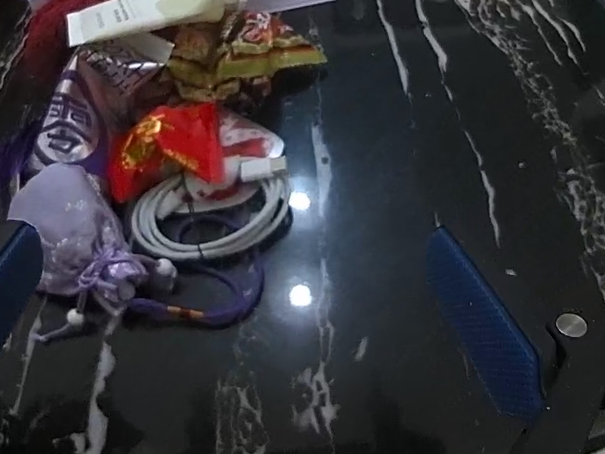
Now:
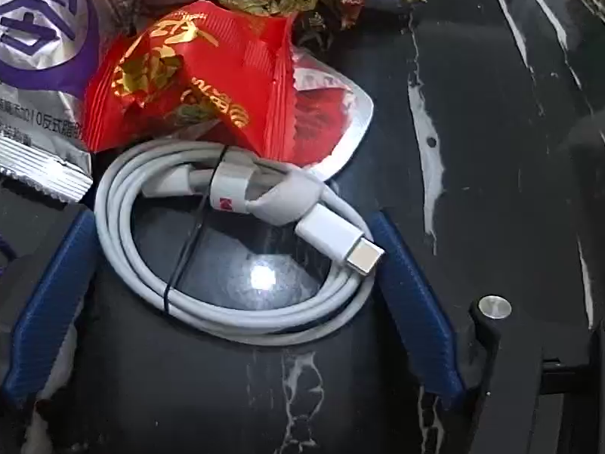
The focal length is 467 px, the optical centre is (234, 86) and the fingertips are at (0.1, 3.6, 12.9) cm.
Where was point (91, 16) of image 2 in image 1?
[101, 125]
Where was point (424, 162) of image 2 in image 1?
[319, 173]
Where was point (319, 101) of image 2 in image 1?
[248, 147]
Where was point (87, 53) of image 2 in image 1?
[101, 149]
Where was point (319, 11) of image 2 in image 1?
[244, 91]
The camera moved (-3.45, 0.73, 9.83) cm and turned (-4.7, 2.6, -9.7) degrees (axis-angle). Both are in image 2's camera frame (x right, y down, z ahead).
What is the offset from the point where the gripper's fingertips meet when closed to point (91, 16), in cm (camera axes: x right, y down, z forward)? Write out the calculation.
In image 1: (101, 125)
Lens distortion: too large to triangulate
Estimated depth ≈ 14.6 cm
Right of the camera ≈ -4.6 cm
Down from the camera ≈ -2.3 cm
From the fingertips = (right, down, depth) − fingertips = (-4.6, -2.3, 14.6) − (0.1, 3.6, 12.9) = (-4.7, -5.9, 1.7) cm
If I closed now, would that point be between the fingertips? no
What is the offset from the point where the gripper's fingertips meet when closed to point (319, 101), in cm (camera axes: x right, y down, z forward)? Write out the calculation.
In image 1: (248, 147)
Lens distortion: small
Without the rotation = (248, 147) rotated by (4.7, -2.6, 9.7) degrees = (220, 108)
Parallax in x = 220 − 319 = -99 px
Pixels from centre = 220 − 234 = -14 px
Depth = (focal length × move right − pixels from centre × move ahead) / parallax = (467 × (-3.45) − (-14) × 9.83) / (-99) = (-1611.15 − (-137.62)) / (-99) = -1473.53 / (-99) = 14.9 cm
Right of the camera = (x − centre x) × depth / focal length = (319 − 234) × 14.9 / 467 = 2.7 cm
Down from the camera = (y − centre y) × depth / focal length = (101 − 86) × 14.9 / 467 = 0.5 cm
From the fingertips = (right, down, depth) − fingertips = (2.7, 0.5, 14.9) − (0.1, 3.6, 12.9) = (2.6, -3.1, 2.0) cm
If I closed now, would that point be between the fingertips? no
